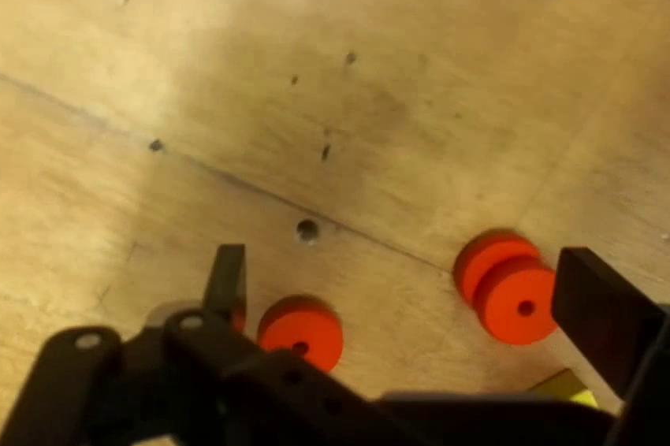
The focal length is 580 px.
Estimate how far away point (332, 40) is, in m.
0.210
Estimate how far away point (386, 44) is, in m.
0.212
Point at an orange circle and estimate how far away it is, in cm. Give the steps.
Location: (300, 323)
Opposite edges: (264, 315), (343, 343)
Span in the image = √((343 − 264)² + (343 − 315)²) = 84 px
Physical span ≈ 3.5 cm
Distance from the camera = focal length × physical span ÷ span in the image = 580 × 3.5 ÷ 84 = 24.2 cm
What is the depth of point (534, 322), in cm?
23.7
